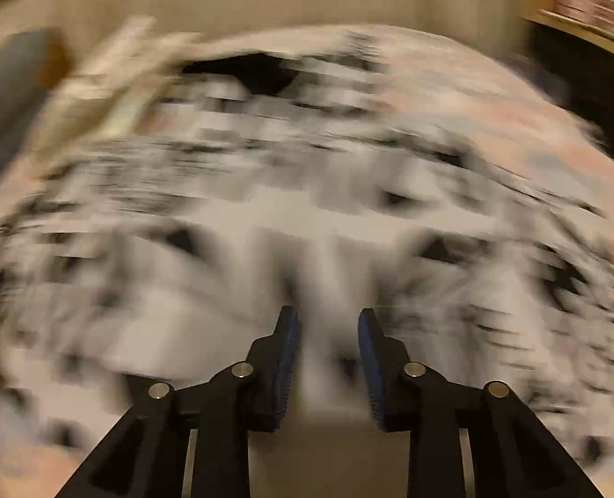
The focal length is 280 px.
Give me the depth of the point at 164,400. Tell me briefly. Roughly 67 mm.
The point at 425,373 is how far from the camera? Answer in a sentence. The point at 425,373 sits about 76 mm away.
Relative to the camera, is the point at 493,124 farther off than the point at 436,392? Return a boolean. True
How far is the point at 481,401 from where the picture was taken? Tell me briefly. 63 mm or so.
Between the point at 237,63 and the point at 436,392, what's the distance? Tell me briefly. About 468 mm, straight-line.
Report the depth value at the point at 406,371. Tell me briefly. Maybe 77 mm.
